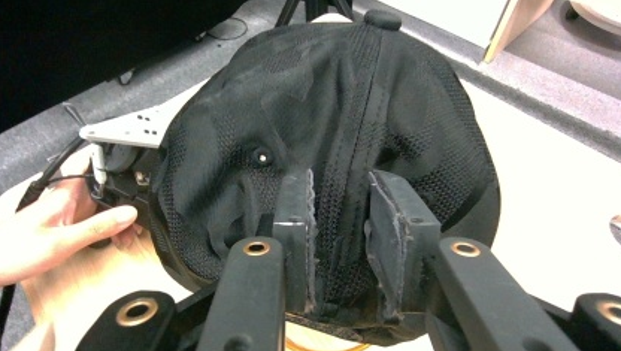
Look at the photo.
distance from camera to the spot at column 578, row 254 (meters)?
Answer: 0.334 meters
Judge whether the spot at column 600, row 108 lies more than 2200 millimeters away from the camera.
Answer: no
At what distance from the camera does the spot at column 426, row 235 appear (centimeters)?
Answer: 7.2 centimeters
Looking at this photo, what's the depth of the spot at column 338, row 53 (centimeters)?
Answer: 12.5 centimeters
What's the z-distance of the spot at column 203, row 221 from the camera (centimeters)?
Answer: 13.4 centimeters
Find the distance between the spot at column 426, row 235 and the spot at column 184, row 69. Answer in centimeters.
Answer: 165.1 centimeters
